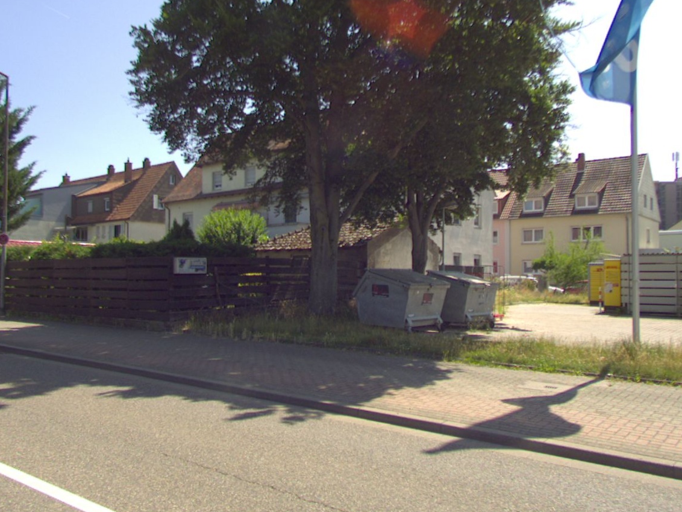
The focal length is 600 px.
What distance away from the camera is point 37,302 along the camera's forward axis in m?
18.9

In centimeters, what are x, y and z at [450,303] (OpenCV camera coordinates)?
(295, 124, 1655)

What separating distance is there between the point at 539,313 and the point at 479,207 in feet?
22.8

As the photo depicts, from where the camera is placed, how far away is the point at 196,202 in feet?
139

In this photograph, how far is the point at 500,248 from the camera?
5584cm

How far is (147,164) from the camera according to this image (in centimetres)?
5543

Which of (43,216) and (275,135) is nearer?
(275,135)

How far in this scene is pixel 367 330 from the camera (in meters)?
13.6

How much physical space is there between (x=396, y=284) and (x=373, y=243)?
8.05m

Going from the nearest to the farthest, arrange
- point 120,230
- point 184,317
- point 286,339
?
1. point 286,339
2. point 184,317
3. point 120,230

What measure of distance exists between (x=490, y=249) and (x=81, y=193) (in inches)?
1544

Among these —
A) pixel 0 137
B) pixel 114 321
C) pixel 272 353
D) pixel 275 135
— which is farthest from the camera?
pixel 0 137

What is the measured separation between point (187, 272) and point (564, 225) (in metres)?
44.2

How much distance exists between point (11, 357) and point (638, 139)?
11.8m

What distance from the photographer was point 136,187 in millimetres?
54481

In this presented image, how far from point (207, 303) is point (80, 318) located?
4.39 m

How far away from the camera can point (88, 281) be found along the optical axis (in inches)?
690

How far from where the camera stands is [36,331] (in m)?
15.2

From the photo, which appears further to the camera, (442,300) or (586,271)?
(586,271)

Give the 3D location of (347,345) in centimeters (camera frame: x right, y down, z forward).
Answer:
(12, 167, 1161)

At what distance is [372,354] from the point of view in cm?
1101

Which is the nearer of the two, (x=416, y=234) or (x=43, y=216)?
(x=416, y=234)

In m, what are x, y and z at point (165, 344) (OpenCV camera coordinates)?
(-3.71, 1.82, 12.51)
